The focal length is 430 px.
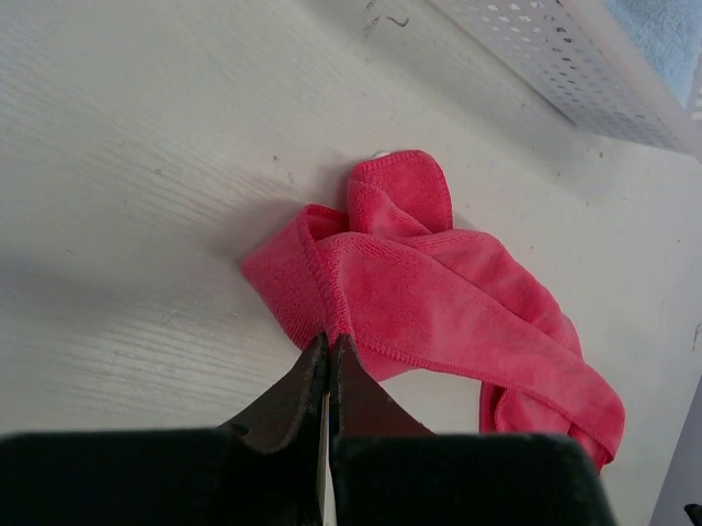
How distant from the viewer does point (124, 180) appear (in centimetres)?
17.6

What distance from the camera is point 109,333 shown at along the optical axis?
183mm

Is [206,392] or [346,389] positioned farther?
[206,392]

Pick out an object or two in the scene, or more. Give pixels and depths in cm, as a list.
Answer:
- red towel [439, 300]: 26.2 cm

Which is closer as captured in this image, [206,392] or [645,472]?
[206,392]

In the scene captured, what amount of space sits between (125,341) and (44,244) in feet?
0.168

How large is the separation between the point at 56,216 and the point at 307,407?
14.3 centimetres

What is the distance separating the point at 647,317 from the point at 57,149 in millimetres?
607

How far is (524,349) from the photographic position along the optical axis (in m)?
0.336

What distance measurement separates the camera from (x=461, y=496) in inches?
1.20

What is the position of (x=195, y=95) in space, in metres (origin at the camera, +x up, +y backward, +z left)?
(0.075, -0.186, 0.071)

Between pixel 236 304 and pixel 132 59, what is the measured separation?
4.54 inches

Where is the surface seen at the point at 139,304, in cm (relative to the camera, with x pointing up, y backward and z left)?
(-1.7, -18.8, 9.7)

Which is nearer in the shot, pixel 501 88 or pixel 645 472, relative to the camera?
pixel 501 88

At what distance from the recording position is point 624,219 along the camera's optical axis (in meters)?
0.442

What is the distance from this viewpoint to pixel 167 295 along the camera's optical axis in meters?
0.194

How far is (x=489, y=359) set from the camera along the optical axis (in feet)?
1.037

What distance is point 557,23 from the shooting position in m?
0.196
